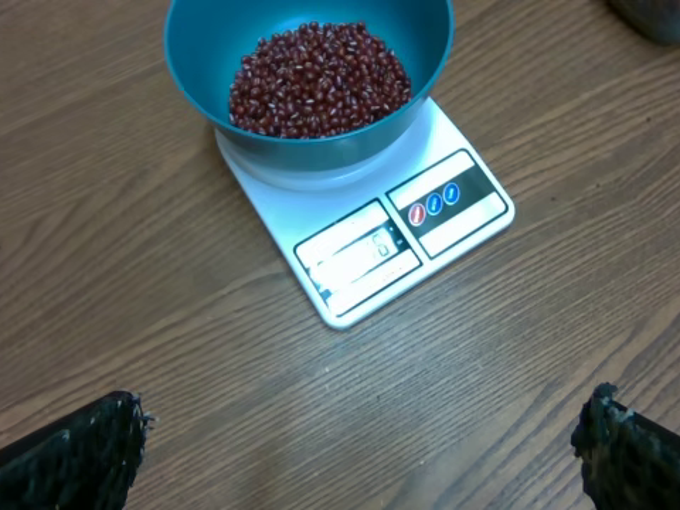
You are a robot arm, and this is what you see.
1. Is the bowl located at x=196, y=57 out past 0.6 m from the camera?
no
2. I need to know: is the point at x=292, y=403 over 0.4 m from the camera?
no
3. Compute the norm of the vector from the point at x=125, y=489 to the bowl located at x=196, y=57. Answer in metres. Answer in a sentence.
In the real scene, the point at x=125, y=489 and the bowl located at x=196, y=57 are separated by 0.261 m, point to point.
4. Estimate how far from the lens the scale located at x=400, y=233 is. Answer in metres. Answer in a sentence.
Measured from the camera, the scale located at x=400, y=233 is 0.306 m away.
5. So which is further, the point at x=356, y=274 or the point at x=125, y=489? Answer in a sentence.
In this photo, of the point at x=356, y=274 and the point at x=125, y=489, the more distant one is the point at x=356, y=274.
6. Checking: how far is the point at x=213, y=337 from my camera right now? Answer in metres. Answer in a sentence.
The estimated depth of the point at x=213, y=337 from the camera is 0.310 m.
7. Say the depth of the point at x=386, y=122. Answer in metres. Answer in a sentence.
The point at x=386, y=122 is at a depth of 0.241 m.
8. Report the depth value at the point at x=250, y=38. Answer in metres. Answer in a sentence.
The distance between the lens and the point at x=250, y=38 is 0.328 m.
